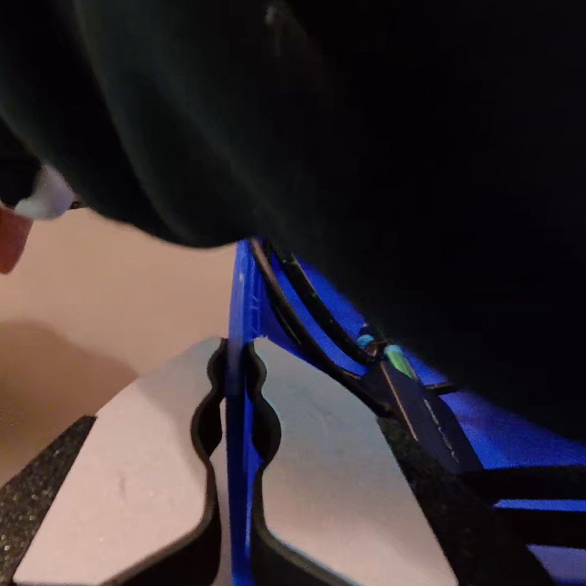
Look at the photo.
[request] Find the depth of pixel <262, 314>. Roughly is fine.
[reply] ~0.26 metres
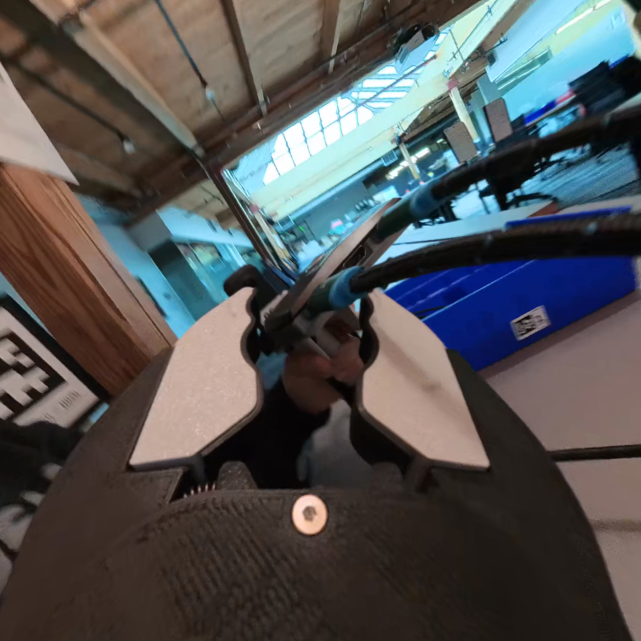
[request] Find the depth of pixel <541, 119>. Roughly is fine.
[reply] ~4.29 metres
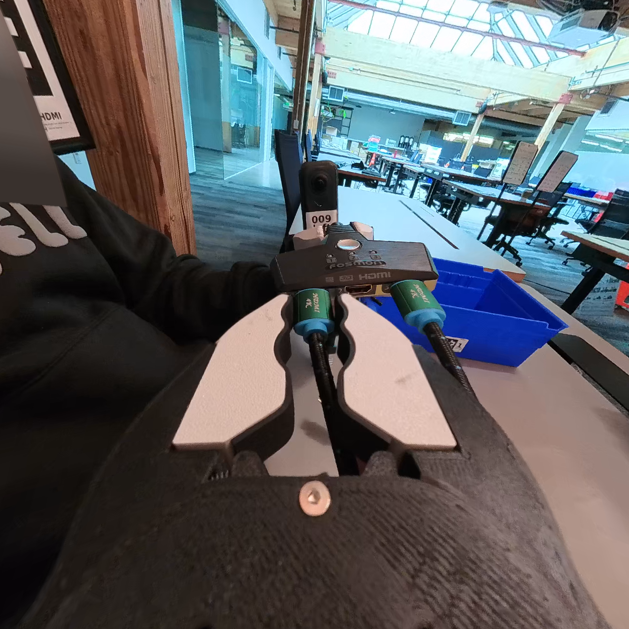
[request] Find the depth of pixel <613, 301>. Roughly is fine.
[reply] ~2.07 metres
